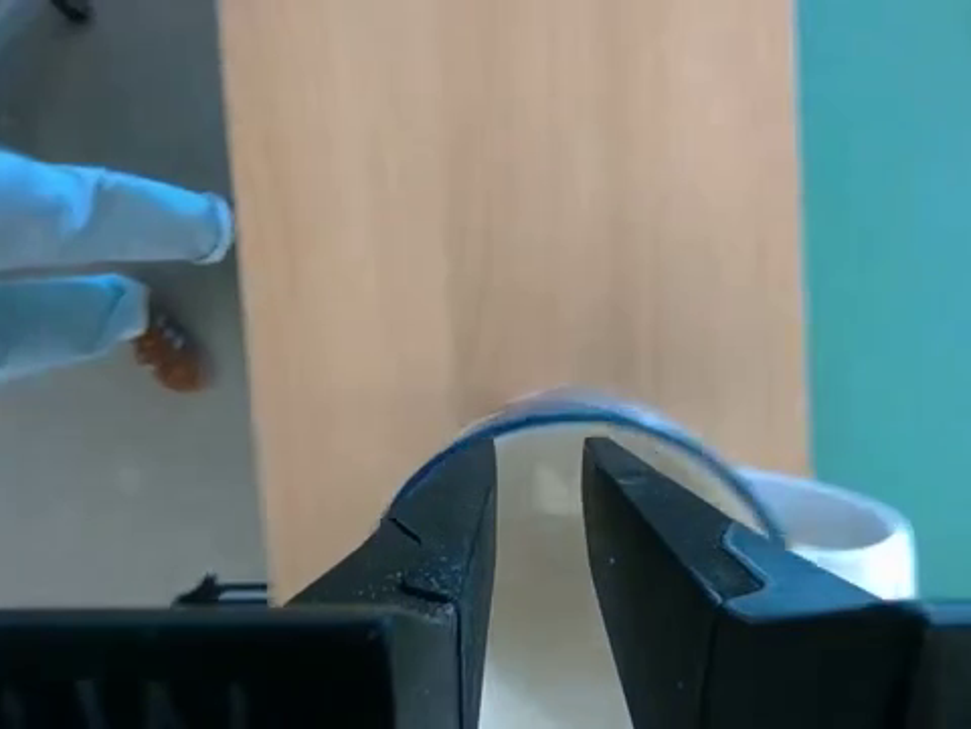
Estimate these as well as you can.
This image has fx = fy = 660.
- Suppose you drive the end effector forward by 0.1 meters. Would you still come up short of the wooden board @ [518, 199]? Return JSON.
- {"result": true}
